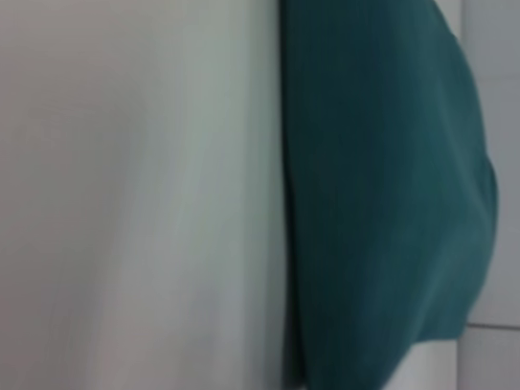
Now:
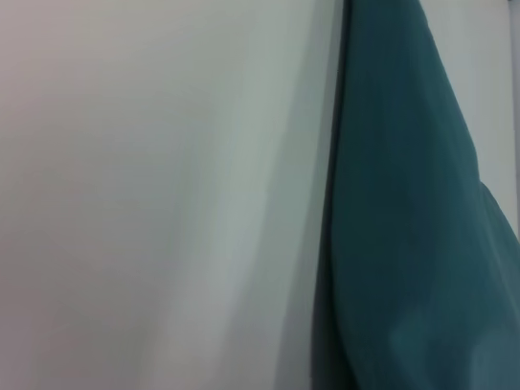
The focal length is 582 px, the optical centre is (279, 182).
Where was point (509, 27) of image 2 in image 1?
out of view
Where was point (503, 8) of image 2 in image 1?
out of view
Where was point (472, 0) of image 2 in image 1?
out of view
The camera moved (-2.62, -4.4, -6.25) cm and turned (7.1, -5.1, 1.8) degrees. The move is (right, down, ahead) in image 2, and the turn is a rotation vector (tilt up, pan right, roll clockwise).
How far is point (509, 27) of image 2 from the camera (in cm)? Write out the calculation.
Same point in image 1: out of view, so can't triangulate
Depth ≈ 112.2 cm
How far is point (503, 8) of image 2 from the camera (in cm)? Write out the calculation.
Same point in image 1: out of view, so can't triangulate
Depth ≈ 103.8 cm
